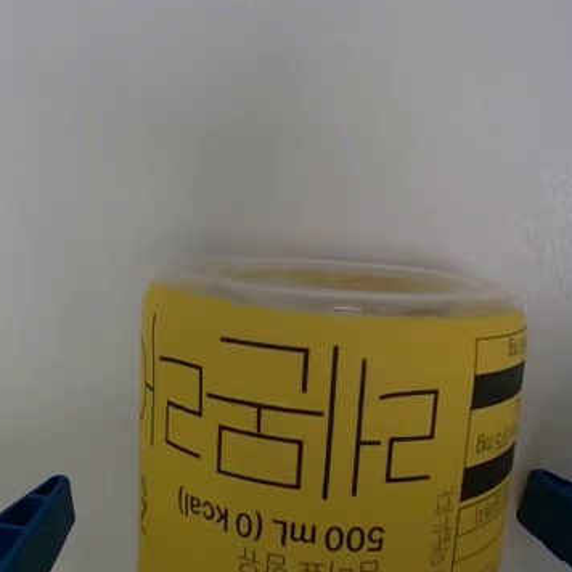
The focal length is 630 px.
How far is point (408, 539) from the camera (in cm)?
8.4
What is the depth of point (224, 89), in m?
0.145
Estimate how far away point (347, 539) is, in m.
0.082
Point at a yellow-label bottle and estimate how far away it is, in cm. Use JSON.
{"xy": [323, 508], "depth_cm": 8.2}
